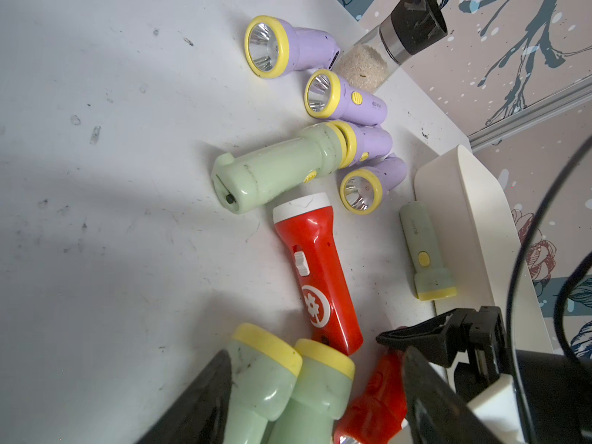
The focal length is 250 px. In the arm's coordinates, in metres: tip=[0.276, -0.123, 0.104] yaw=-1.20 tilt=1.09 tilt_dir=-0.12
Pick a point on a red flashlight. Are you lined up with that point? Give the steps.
Red flashlight: pixel (303, 216)
Where the gripper would land if it went straight down: (249, 353)
Gap right in the picture ≈ 0.031 m
Gap up in the picture ≈ 0.082 m
Picture right, in the arm's axes = (cos(yaw), sin(yaw)) = (cos(-1.20), sin(-1.20)) = (0.362, -0.932)
Picture up, in the arm's axes = (-sin(yaw), cos(yaw)) = (0.932, 0.362)
Move = gap right × picture right + gap up × picture up = 0.031 × (0.362, -0.932) + 0.082 × (0.932, 0.362) = (0.088, 0.001) m
New position = tip + move = (0.276, -0.123) + (0.088, 0.001) = (0.364, -0.122) m
Distance to move = √(0.088² + 0.001²) = 0.088 m
Lined up (within 0.02 m)? 0.088 ≥ 0.02, so no
